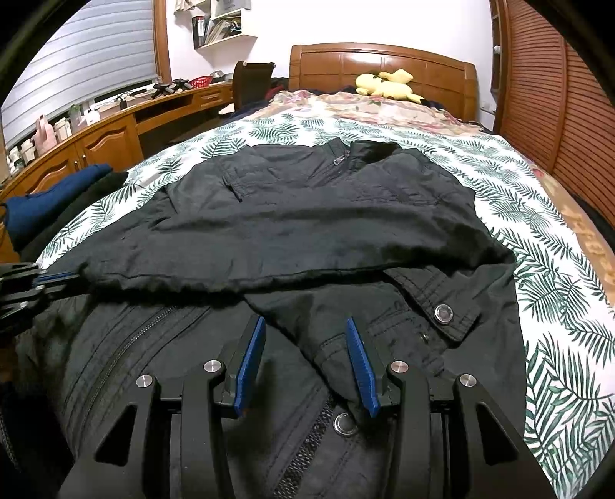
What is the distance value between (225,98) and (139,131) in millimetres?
826

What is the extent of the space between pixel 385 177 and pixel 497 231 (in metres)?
0.197

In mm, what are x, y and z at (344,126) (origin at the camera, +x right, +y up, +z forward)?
(115, 483, 748)

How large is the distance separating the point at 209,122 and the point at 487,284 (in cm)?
177.3

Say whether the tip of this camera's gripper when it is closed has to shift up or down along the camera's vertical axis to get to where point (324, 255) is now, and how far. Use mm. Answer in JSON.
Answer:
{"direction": "up", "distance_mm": 42}

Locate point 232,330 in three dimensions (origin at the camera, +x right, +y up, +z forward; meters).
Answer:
(-0.056, -0.048, 0.155)

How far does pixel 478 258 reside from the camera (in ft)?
0.649

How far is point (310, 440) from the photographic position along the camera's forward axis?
9.9cm

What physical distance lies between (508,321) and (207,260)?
26.2 centimetres

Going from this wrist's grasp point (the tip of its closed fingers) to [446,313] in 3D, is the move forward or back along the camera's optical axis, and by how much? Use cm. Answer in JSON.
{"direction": "forward", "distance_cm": 3.3}

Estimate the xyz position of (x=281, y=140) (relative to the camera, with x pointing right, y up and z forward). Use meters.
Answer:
(-0.084, 0.329, 0.586)

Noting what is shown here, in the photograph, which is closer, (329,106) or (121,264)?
(121,264)

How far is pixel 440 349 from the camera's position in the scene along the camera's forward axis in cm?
14.5

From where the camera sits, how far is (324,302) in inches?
6.15

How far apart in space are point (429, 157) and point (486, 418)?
60.8 centimetres

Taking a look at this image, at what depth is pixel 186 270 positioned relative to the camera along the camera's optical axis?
0.180 metres

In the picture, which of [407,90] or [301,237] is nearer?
[301,237]

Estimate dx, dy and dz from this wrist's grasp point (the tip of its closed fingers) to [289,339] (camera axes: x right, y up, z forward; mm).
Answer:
(-17, -16, 25)

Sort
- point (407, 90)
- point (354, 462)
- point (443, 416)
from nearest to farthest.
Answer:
1. point (443, 416)
2. point (354, 462)
3. point (407, 90)

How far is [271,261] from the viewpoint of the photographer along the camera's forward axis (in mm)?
187

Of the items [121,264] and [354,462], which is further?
[121,264]

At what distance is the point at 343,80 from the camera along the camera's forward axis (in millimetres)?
1344

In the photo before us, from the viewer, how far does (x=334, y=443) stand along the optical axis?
9.8 cm

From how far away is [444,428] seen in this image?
0.059m

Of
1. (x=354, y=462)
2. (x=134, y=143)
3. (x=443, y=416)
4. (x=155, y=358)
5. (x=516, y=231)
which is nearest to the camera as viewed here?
(x=443, y=416)

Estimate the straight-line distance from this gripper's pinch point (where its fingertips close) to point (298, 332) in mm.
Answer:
23

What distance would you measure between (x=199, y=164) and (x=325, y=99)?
120.1 cm
